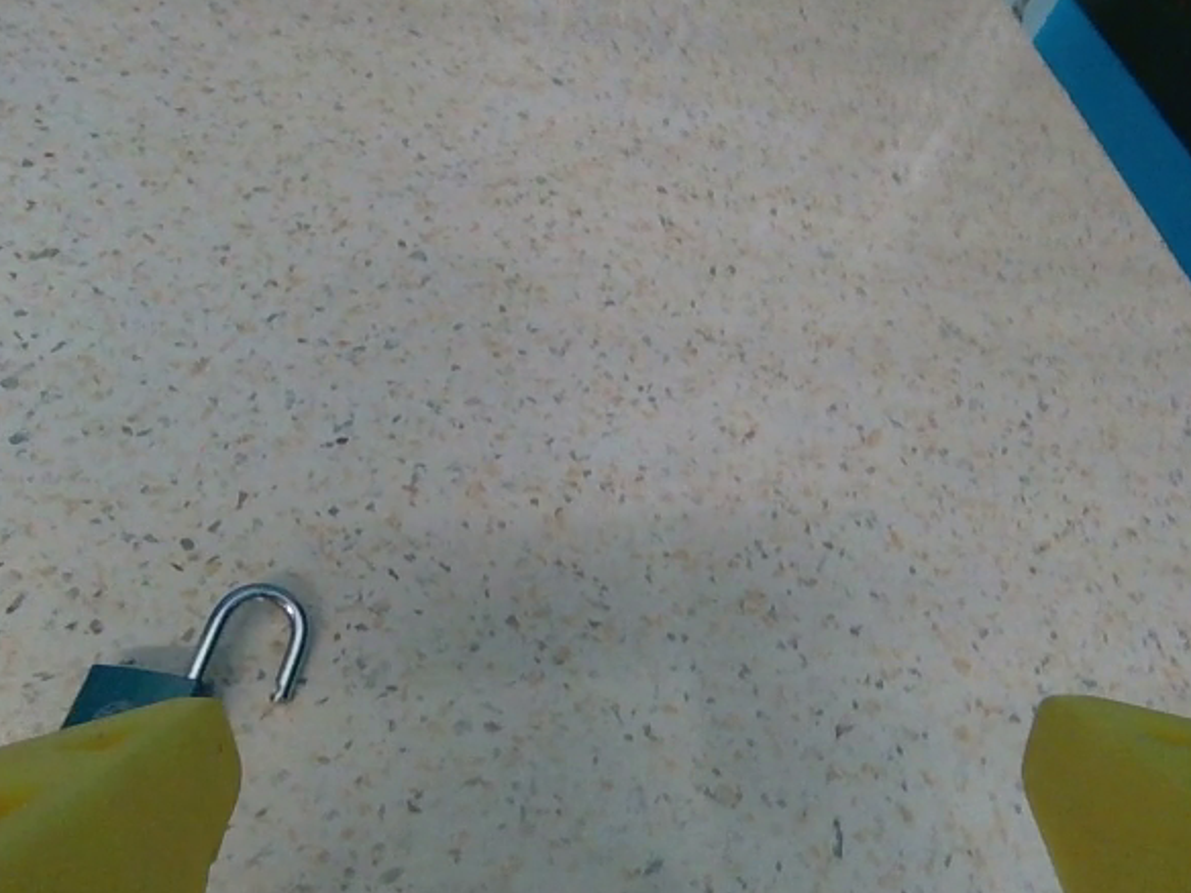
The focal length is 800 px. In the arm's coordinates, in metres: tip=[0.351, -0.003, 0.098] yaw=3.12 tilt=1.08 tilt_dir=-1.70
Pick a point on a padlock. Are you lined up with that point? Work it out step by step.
Padlock: pixel (113, 690)
Where the gripper would land if lowered straight down: (547, 851)
Offset right in the picture ≈ -0.089 m
Offset up in the picture ≈ 0.024 m
Picture right, in the arm's axes = (cos(yaw), sin(yaw)) = (cos(3.12), sin(3.12)) = (-1.000, 0.022)
Picture up, in the arm's axes = (-sin(yaw), cos(yaw)) = (-0.022, -1.000)
Move = offset right × picture right + offset up × picture up = -0.089 × (-1.000, 0.022) + 0.024 × (-0.022, -1.000) = (0.088, -0.026) m
Goal = tip + move = (0.351, -0.003) + (0.088, -0.026) = (0.439, -0.029) m
Distance to move = √(0.088² + (-0.026)²) = 0.092 m
Lined up (within 0.02 m)? 0.092 ≥ 0.02, so no
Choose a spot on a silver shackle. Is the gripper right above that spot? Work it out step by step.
Silver shackle: pixel (249, 594)
Where the gripper would land if lowered straight down: (547, 851)
Offset right in the picture ≈ -0.068 m
Offset up in the picture ≈ 0.047 m
Picture right, in the arm's axes = (cos(yaw), sin(yaw)) = (cos(3.12), sin(3.12)) = (-1.000, 0.022)
Picture up, in the arm's axes = (-sin(yaw), cos(yaw)) = (-0.022, -1.000)
Move = offset right × picture right + offset up × picture up = -0.068 × (-1.000, 0.022) + 0.047 × (-0.022, -1.000) = (0.067, -0.048) m
Goal = tip + move = (0.351, -0.003) + (0.067, -0.048) = (0.418, -0.051) m
Distance to move = √(0.067² + (-0.048)²) = 0.082 m
Lined up (within 0.02 m)? 0.082 ≥ 0.02, so no
